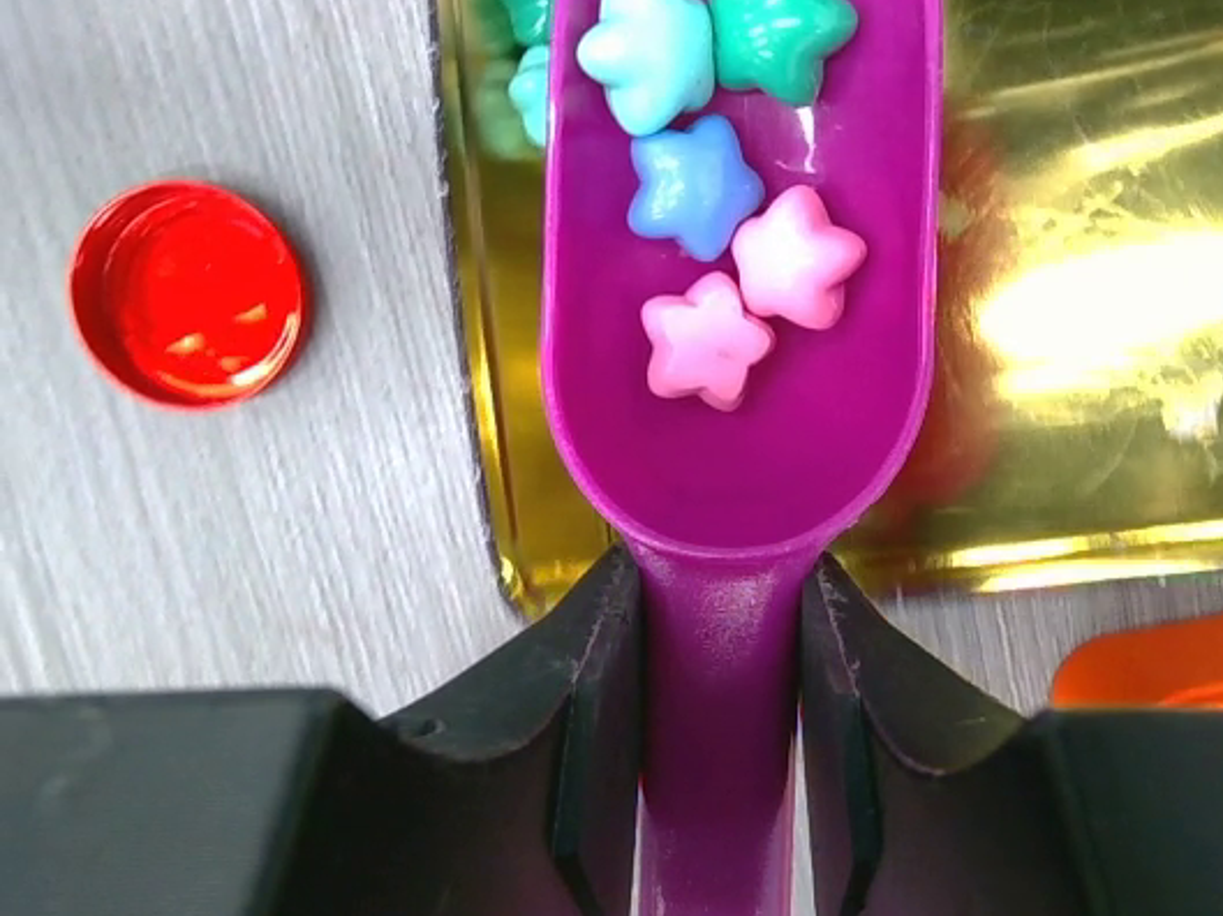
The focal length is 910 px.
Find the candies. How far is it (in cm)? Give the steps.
Position in the image: (694, 186)
Edges: (673, 131), (712, 259)
Size in pixels = √((712 - 673)² + (259 - 131)²) = 134 px
Physical size ≈ 2.0 cm
Distance = focal length × physical size / size in pixels = 910 × 2.0 / 134 = 13.6 cm
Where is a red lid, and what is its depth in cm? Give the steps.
Position in the image: (186, 292)
Edges: (70, 294), (310, 294)
Size in pixels = 310 - 70 = 240 px
Physical size ≈ 6.8 cm
Distance = focal length × physical size / size in pixels = 910 × 6.8 / 240 = 25.8 cm
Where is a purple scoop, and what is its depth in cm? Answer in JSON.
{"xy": [740, 456], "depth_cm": 13.3}
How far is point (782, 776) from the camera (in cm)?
13.3
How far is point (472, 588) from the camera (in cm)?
28.6
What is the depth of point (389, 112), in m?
0.266
